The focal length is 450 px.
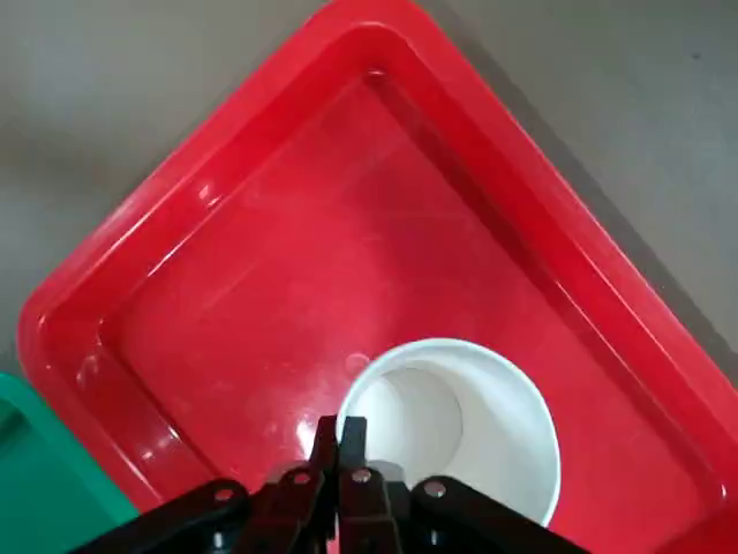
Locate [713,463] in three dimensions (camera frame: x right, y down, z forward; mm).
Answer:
(170, 91, 220)

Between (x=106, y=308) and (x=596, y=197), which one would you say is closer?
(x=596, y=197)

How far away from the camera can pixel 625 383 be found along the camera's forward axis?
0.738ft

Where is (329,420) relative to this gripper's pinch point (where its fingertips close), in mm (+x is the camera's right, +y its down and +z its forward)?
(-5, -8, -10)

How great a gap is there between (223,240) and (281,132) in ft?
0.21

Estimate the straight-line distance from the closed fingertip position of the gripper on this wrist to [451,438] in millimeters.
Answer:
51

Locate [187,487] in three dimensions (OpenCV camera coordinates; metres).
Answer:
(-0.096, 0.110, 0.233)

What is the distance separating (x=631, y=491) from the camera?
0.753 feet

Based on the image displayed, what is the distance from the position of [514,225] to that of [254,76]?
0.14m

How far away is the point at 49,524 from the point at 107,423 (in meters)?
0.11

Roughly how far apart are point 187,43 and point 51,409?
7.77 inches

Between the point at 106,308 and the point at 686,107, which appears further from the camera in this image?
the point at 106,308

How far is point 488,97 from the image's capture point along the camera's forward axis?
19.0cm

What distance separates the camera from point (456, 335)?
0.23 m

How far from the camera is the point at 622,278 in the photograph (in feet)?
0.63

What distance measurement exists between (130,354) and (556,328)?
231 millimetres

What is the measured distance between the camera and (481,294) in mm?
227

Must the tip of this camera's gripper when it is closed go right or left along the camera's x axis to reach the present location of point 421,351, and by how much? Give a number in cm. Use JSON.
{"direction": "right", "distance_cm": 2.5}

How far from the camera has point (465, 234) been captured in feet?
0.74

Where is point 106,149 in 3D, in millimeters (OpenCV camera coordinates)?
(-144, -71, 242)

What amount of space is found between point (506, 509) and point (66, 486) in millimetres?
281

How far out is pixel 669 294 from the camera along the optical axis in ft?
0.72

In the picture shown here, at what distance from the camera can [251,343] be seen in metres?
0.24

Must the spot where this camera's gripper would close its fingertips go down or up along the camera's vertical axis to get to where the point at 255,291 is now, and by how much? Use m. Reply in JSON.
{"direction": "up", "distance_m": 0.048}

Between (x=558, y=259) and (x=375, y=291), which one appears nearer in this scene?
(x=558, y=259)
